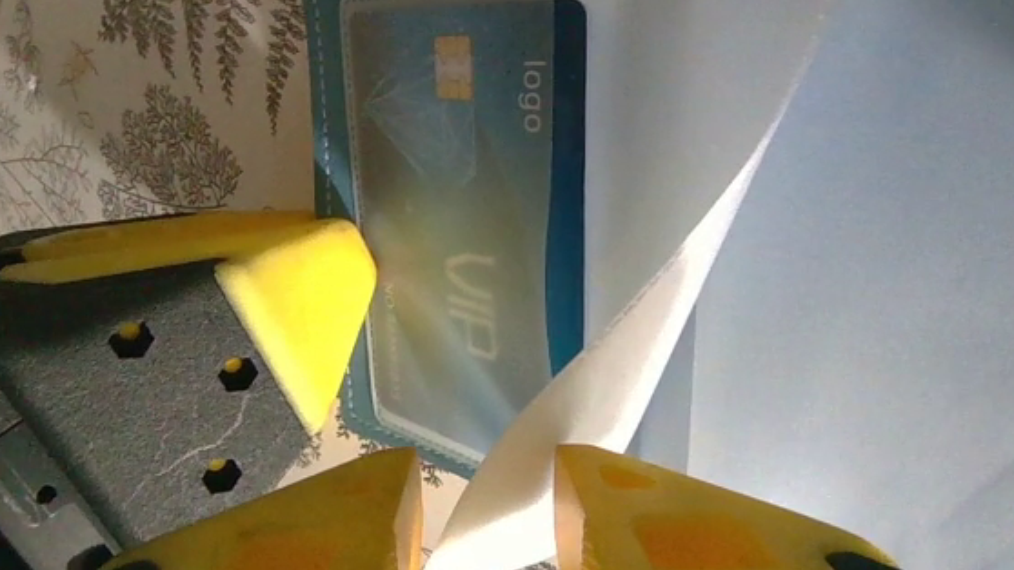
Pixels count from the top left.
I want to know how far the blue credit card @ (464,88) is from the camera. 0.127 meters
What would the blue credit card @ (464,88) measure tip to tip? 0.090 meters
